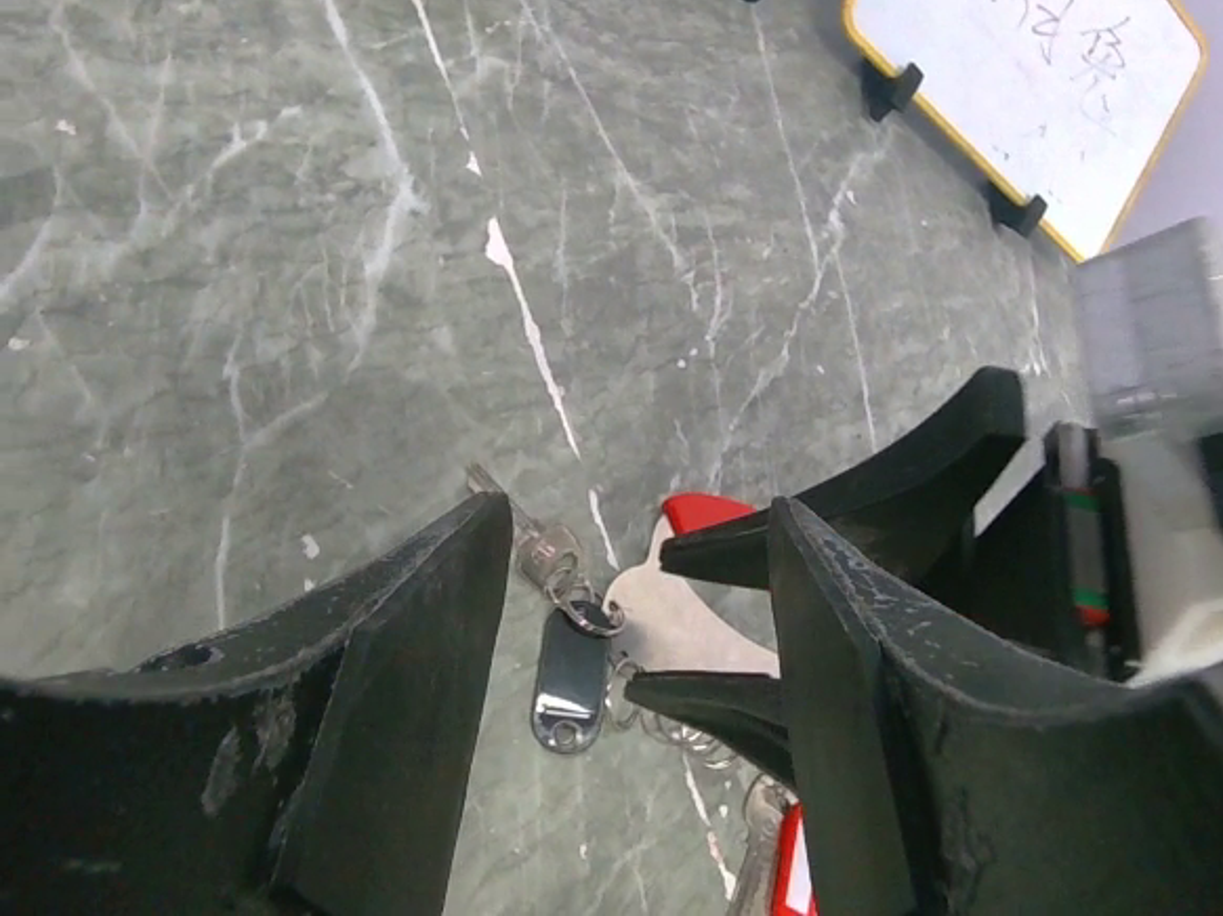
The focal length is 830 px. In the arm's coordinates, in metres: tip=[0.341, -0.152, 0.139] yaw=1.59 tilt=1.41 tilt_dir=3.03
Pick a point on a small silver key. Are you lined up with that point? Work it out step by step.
Small silver key: at (763, 799)
Spot straight below the gripper: (409, 650)
Gap right in the picture ≈ 0.141 m
Gap up in the picture ≈ -0.034 m
Picture right, in the arm's axes = (cos(yaw), sin(yaw)) = (cos(1.59), sin(1.59)) = (-0.019, 1.000)
Picture up, in the arm's axes = (-sin(yaw), cos(yaw)) = (-1.000, -0.019)
Move = gap right · picture right + gap up · picture up = 0.141 · (-0.019, 1.000) + (-0.034) · (-1.000, -0.019) = (0.031, 0.142) m
New position = tip + move = (0.341, -0.152) + (0.031, 0.142) = (0.372, -0.010) m
Distance to move = √(0.031² + 0.142²) = 0.145 m
Lined up (within 0.02 m)? 0.145 ≥ 0.02, so no
